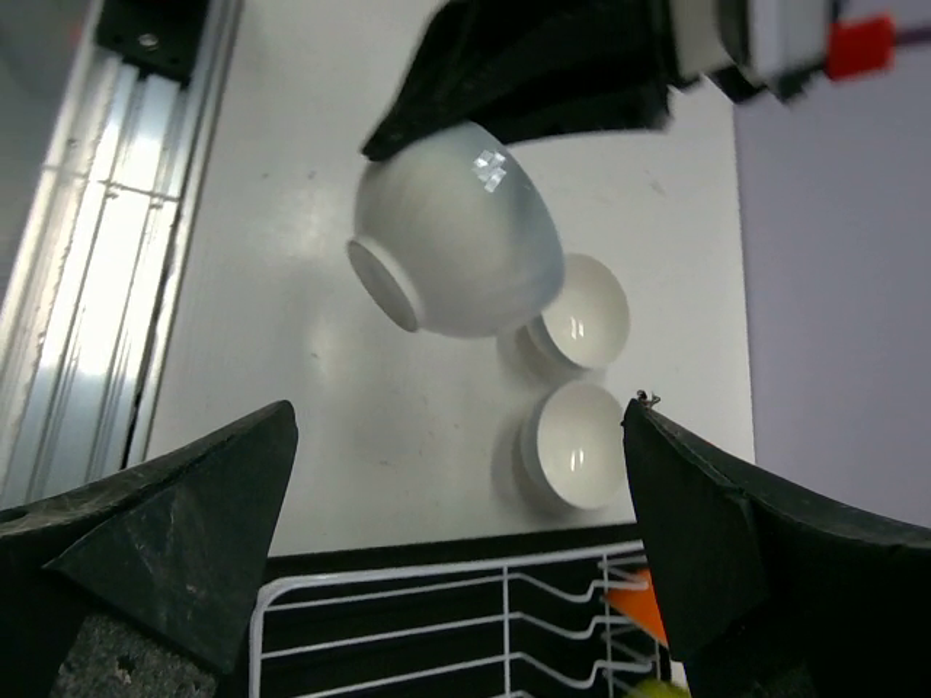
[request] How far do the fingertips need to slide left or right to match up with the white bowl at [454, 247]?
[reply] left 0.5 cm
[request] How far must you still advance to be level with the dish rack at [525, 626]?
A: 1.9 cm
B: 4.1 cm
[reply] B: 4.1 cm
[request] Lateral offset, tool tip to the dish rack at [525, 626]?
A: left 4.5 cm
B: right 4.5 cm
[reply] B: right 4.5 cm
[request] What's the range from the camera to the white bowl at [454, 247]?
A: 8.2 cm
B: 23.5 cm
C: 13.9 cm
D: 4.8 cm
[reply] B: 23.5 cm
